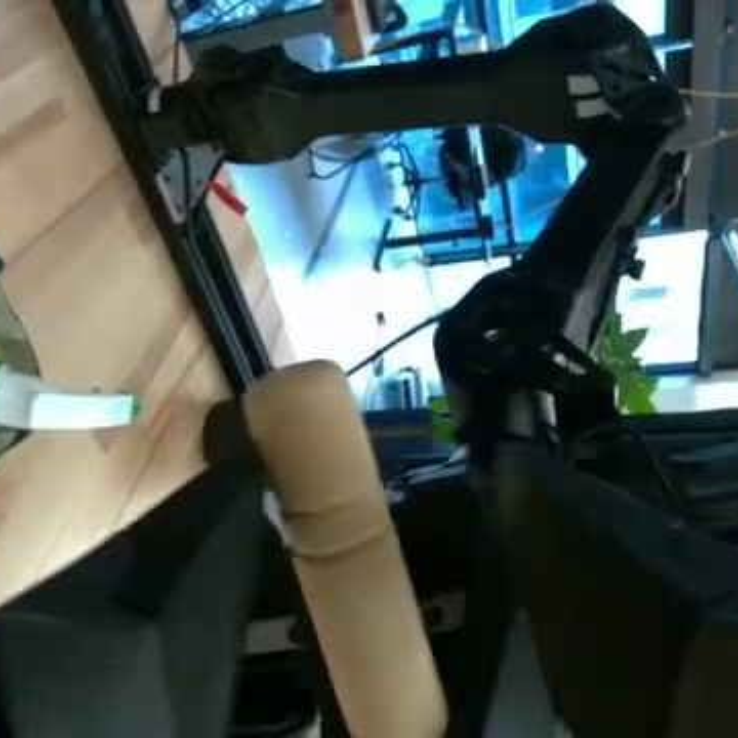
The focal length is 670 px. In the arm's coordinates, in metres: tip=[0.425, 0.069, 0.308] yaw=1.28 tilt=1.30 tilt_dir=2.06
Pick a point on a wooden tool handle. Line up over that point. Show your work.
Wooden tool handle: pixel (324, 521)
Going straight down, the gripper lands: left of the picture
Gap right in the picture ≈ -0.008 m (as if seen from straight overhead; perspective puts the point's pixel right of the landing spot)
Gap up in the picture ≈ -0.008 m
Picture right, in the arm's axes = (cos(yaw), sin(yaw)) = (cos(1.28), sin(1.28)) = (0.287, 0.958)
Picture up, in the arm's axes = (-sin(yaw), cos(yaw)) = (-0.958, 0.287)
Move = gap right × picture right + gap up × picture up = -0.008 × (0.287, 0.958) + (-0.008) × (-0.958, 0.287) = (0.005, -0.010) m
New position = tip + move = (0.425, 0.069) + (0.005, -0.010) = (0.430, 0.059) m
Length of the move = √(0.005² + (-0.010)²) = 0.011 m
Lined up already (within 0.02 m)? 0.011 < 0.02, so yes
